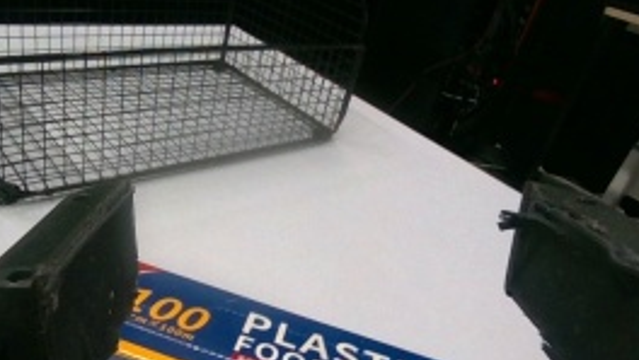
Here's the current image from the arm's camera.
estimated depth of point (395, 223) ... 42cm.
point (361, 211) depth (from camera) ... 43cm.
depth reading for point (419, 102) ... 222cm.
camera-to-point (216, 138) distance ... 47cm.
